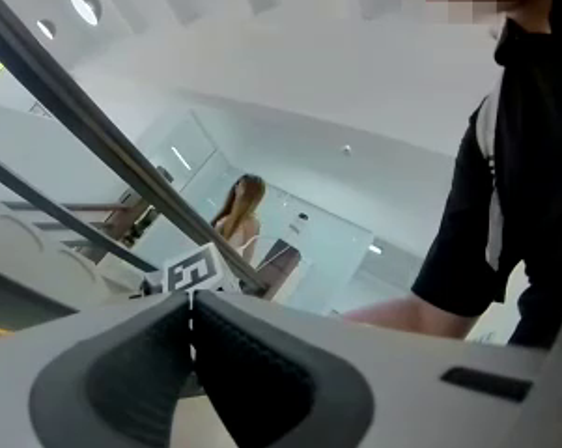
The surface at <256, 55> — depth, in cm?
272.4 cm, roughly.
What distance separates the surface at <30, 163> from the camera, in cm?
Its depth is about 161.8 cm.
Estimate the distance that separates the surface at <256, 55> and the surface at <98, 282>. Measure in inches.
They're about 118.8 in apart.
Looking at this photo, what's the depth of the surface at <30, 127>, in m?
1.543 m, roughly.
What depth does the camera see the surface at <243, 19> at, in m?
The depth is 3.145 m.
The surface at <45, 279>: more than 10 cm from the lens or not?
yep
